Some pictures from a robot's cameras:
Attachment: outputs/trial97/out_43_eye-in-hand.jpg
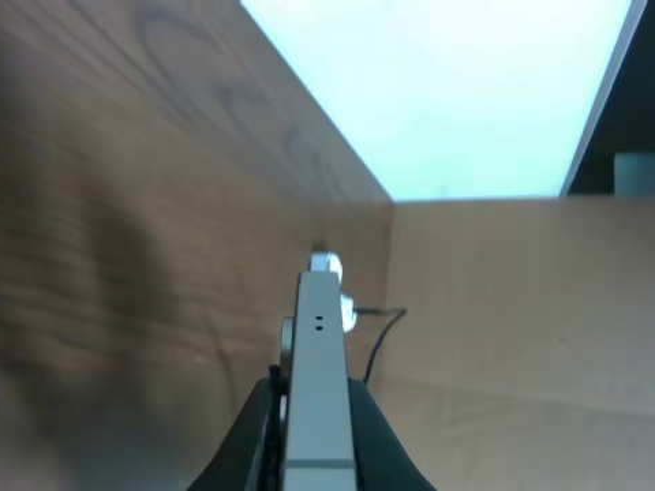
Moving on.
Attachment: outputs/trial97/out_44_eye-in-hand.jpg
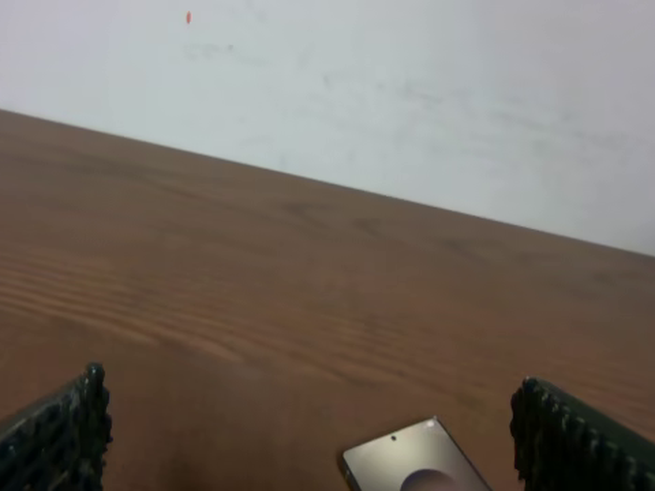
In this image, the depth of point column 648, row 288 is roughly 56 cm.
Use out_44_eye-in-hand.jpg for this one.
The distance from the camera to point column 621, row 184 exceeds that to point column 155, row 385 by 33 cm.
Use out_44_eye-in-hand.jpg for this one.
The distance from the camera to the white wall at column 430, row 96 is 56 cm.
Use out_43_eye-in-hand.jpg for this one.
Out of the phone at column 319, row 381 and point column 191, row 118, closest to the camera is the phone at column 319, row 381.
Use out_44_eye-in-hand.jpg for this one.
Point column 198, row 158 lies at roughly 59 cm from the camera.
